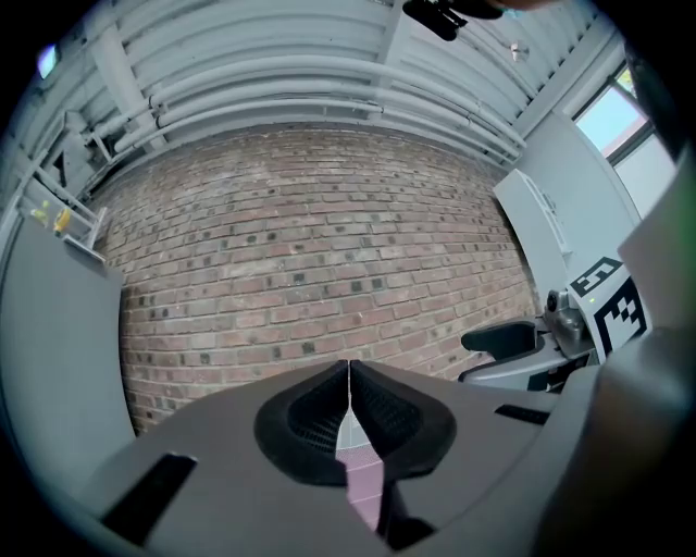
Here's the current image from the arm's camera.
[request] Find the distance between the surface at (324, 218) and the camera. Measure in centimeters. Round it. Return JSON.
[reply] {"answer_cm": 65}
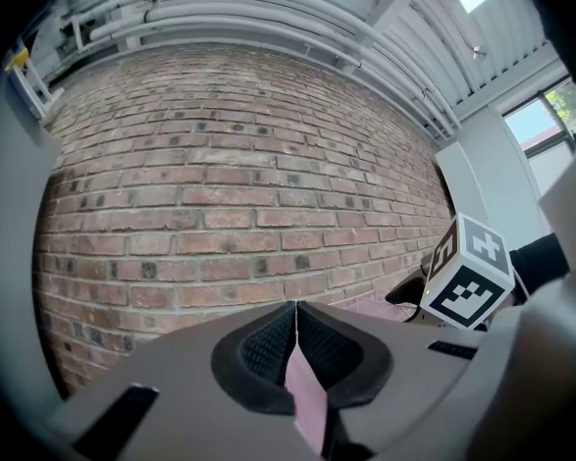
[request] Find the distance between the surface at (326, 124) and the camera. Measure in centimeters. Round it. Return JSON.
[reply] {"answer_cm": 54}
